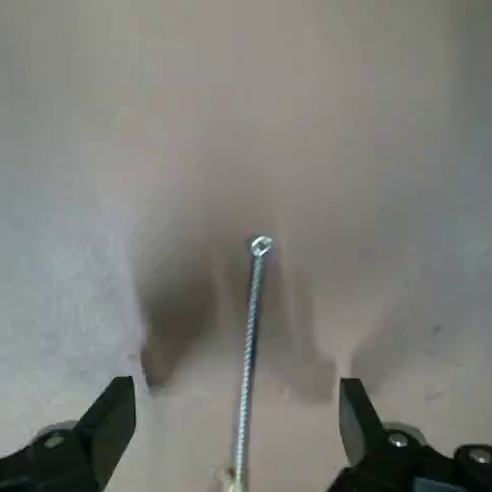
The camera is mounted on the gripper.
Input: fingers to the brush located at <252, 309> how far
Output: 3.3 centimeters.
